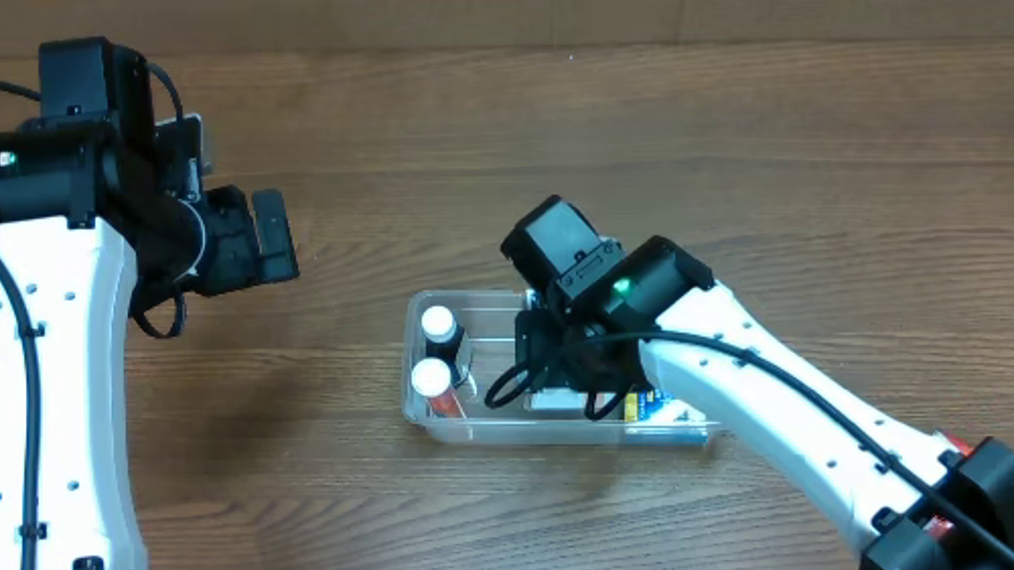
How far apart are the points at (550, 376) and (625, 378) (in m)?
0.061
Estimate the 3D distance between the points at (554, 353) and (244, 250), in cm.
24.7
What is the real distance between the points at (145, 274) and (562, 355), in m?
0.304
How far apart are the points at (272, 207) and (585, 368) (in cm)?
25.6
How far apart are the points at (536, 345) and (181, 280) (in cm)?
26.7
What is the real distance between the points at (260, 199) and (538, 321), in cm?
22.9
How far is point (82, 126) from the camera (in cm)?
47.3
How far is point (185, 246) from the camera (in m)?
0.597
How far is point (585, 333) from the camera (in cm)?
57.0
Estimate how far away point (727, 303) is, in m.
0.542
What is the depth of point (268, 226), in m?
0.661
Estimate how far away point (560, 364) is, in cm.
73.8
